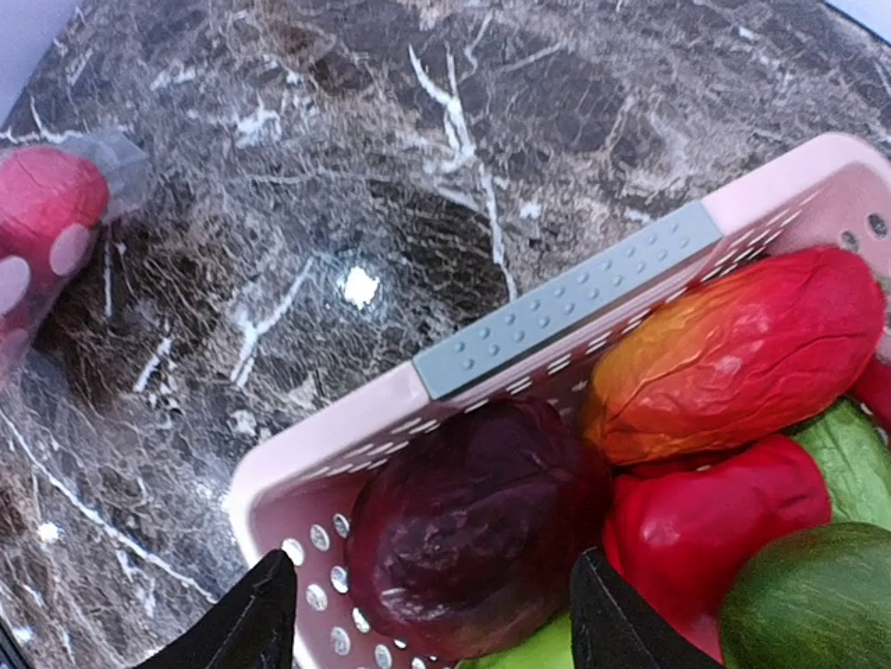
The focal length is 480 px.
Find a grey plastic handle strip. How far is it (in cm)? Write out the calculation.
Location: (602, 282)
Edges: (555, 278), (581, 324)
Span in pixels = √((581 - 555)² + (324 - 278)²) = 53 px
Actual span ≈ 1.2 cm
Depth = focal length × actual span / span in pixels = 480 × 1.2 / 53 = 10.9 cm
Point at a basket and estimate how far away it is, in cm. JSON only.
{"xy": [824, 194], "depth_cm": 9.8}
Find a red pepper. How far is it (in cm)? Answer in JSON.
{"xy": [682, 530], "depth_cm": 10.5}
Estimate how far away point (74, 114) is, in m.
0.291
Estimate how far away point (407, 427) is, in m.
0.118
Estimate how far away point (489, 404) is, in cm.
13.2
